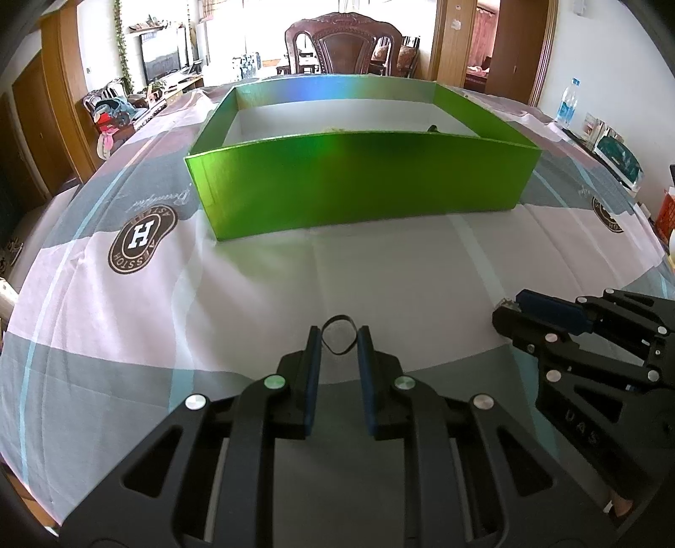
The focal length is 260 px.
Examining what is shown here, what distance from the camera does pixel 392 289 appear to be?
0.158m

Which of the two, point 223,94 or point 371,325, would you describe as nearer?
point 371,325

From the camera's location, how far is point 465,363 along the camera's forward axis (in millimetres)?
128

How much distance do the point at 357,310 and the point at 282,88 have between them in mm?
281

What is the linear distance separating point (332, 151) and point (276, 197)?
0.046m

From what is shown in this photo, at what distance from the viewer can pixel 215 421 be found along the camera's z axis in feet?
0.206

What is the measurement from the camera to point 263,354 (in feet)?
0.426

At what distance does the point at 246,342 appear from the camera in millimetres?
133

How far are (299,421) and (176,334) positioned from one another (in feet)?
0.361

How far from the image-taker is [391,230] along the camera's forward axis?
191 millimetres

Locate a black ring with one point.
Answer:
(337, 334)

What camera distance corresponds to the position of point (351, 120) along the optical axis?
30.9cm

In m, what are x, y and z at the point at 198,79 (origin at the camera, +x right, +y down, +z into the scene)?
(-2.411, -3.238, 3.103)

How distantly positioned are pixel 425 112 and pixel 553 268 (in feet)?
0.891

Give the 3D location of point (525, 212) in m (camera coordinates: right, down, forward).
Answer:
(0.199, -0.059, 0.219)

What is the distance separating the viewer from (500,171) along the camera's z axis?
17.4cm

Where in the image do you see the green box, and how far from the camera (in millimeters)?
[359,177], 161 millimeters

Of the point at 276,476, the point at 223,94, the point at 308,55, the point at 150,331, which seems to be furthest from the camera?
the point at 308,55

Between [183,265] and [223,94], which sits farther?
[223,94]
